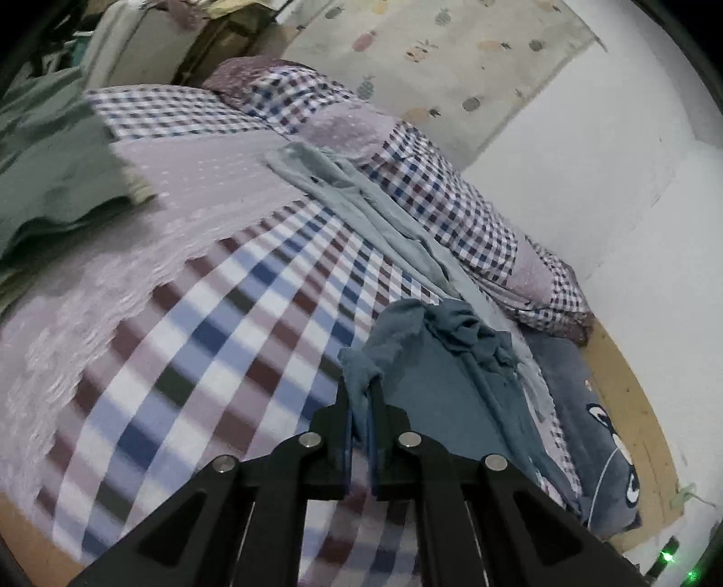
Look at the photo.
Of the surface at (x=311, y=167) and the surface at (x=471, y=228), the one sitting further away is the surface at (x=471, y=228).
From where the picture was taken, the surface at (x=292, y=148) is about 48 cm away.
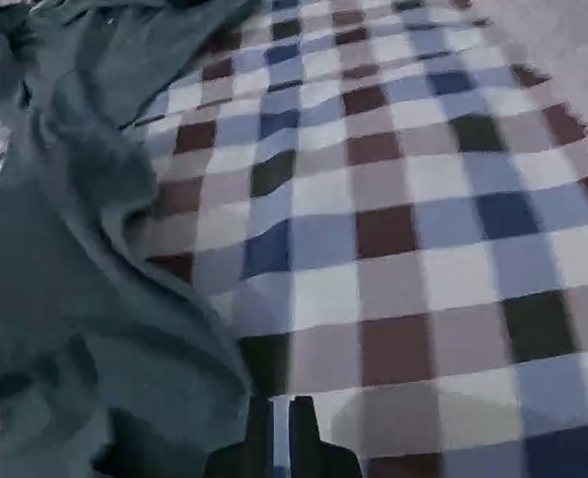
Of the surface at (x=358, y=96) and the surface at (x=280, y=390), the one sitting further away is the surface at (x=358, y=96).
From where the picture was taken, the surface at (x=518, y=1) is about 28 cm away.
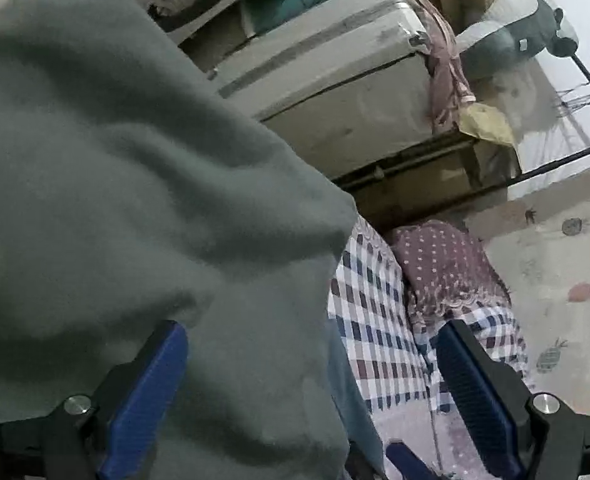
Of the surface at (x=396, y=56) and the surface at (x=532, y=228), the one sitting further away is the surface at (x=532, y=228).
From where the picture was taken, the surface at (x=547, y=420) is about 6 cm away.
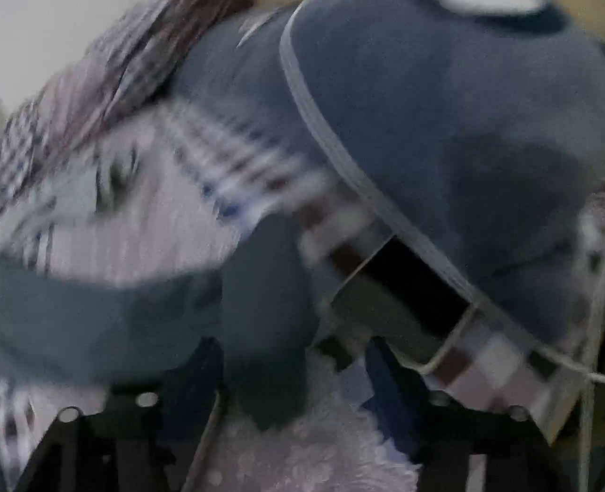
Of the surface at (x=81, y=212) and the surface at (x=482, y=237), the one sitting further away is the surface at (x=81, y=212).
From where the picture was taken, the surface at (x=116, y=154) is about 49 cm away.
